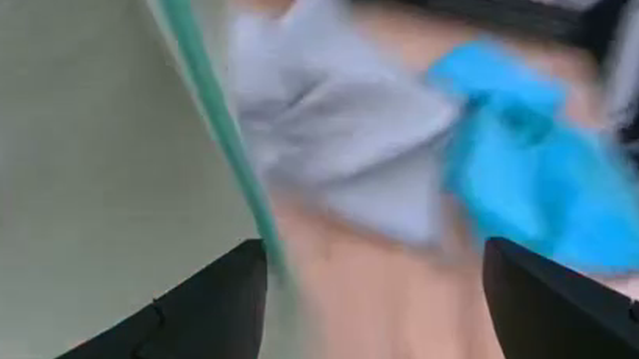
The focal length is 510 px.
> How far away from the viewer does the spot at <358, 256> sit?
The spot at <358, 256> has a depth from the camera of 376 mm.
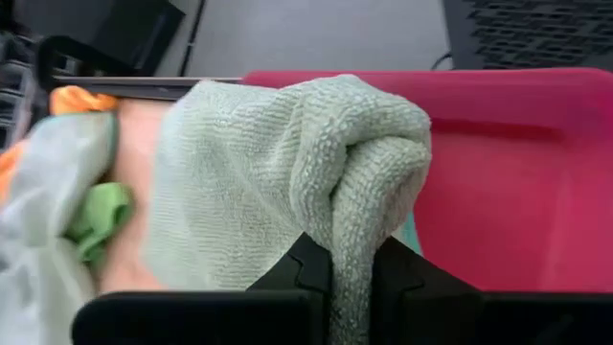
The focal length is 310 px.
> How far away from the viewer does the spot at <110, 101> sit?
The spot at <110, 101> has a depth from the camera of 399 mm.
